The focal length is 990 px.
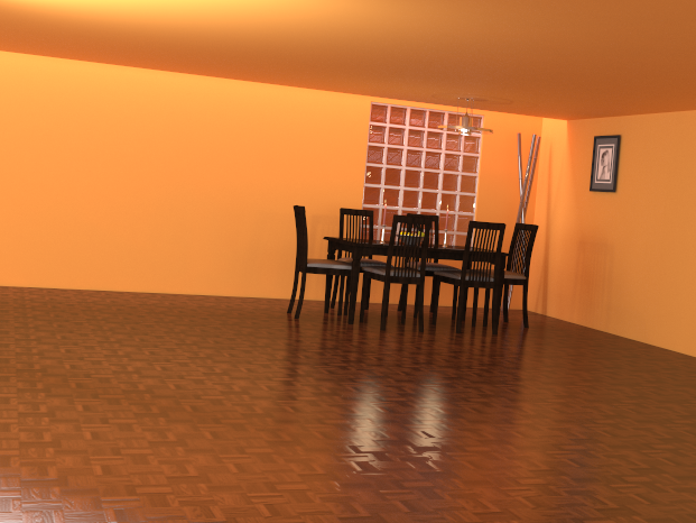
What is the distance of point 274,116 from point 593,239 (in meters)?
2.81

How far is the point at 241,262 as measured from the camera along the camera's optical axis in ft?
26.8

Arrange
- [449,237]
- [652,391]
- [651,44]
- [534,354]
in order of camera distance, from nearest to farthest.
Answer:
[651,44] < [652,391] < [534,354] < [449,237]

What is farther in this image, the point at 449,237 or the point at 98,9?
the point at 449,237

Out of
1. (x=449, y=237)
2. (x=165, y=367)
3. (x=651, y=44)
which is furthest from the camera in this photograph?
(x=449, y=237)

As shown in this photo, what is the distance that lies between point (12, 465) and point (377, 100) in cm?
583

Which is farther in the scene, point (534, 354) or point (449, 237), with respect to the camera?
point (449, 237)

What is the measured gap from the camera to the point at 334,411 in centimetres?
421

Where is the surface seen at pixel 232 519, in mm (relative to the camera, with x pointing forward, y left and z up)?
(2766, 315, -701)

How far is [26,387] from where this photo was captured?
13.7 feet

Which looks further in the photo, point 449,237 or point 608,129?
point 449,237

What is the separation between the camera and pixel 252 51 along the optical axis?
5.90 m

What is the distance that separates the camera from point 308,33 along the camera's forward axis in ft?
16.5

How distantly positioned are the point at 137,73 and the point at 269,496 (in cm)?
544

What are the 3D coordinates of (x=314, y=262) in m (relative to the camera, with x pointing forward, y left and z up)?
(7.13, 0.24, 0.00)

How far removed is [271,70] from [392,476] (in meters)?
4.06

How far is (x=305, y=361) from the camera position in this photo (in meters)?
5.36

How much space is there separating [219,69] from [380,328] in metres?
2.14

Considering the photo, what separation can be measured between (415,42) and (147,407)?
228 cm

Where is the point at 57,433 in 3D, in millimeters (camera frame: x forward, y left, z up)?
(3504, 1004, -593)

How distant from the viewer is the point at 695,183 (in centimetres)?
690

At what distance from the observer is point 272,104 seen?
26.7 feet

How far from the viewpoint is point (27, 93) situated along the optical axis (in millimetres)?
7527
